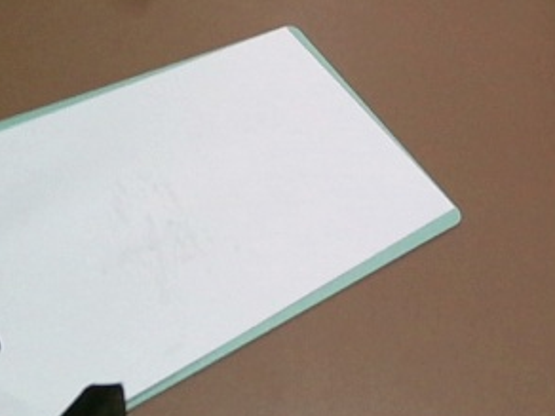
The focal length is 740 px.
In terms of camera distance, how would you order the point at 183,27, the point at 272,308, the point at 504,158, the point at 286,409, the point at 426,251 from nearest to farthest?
the point at 286,409, the point at 272,308, the point at 426,251, the point at 504,158, the point at 183,27

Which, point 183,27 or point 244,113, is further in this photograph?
point 183,27

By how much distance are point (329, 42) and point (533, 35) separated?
0.605ft

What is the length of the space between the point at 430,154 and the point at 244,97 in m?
0.14

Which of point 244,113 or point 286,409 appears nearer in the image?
point 286,409

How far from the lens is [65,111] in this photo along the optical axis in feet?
1.74

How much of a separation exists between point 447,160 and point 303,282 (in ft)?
0.48

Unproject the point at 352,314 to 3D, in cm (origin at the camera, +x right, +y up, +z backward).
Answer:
(4.6, -6.4, -45.1)

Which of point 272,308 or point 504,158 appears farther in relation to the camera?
point 504,158

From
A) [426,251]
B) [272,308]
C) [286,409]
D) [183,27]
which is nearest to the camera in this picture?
[286,409]

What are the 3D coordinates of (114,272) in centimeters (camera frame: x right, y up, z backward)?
(-9.3, -3.7, -45.8)

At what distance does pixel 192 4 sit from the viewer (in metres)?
0.60

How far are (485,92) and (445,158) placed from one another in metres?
0.08

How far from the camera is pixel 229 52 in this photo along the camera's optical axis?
1.881ft

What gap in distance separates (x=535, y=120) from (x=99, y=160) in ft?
1.06

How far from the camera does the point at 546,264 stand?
0.48 metres

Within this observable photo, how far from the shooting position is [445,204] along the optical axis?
1.644 feet

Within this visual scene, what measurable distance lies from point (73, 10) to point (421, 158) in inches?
11.62

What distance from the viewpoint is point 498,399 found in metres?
0.42

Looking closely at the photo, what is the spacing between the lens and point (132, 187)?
0.49 meters

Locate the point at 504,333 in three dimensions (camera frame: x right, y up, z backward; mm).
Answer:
(140, -78, -448)

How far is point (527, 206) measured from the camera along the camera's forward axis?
1.659 feet

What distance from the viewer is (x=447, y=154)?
52.8 centimetres
